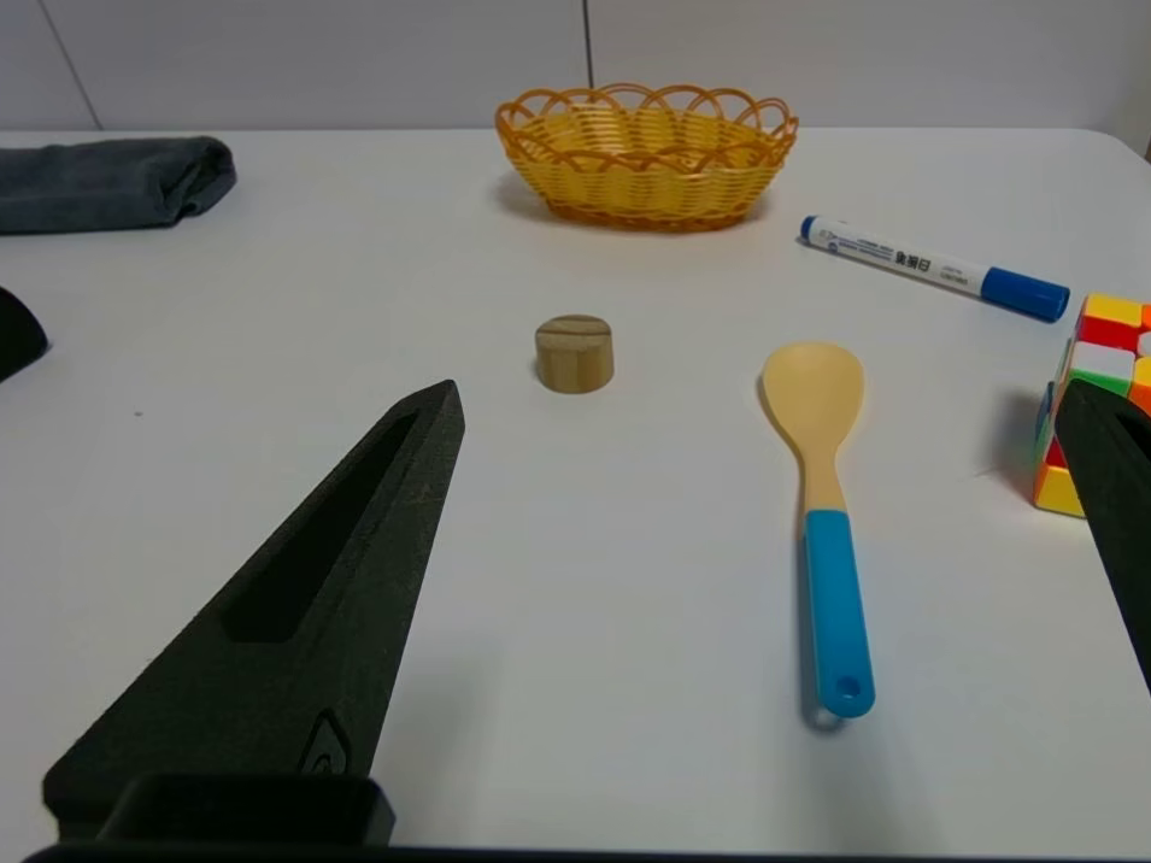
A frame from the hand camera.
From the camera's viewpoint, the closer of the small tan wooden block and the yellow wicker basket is the small tan wooden block.
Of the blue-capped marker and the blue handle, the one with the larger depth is the blue-capped marker.
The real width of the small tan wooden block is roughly 3.2 centimetres.
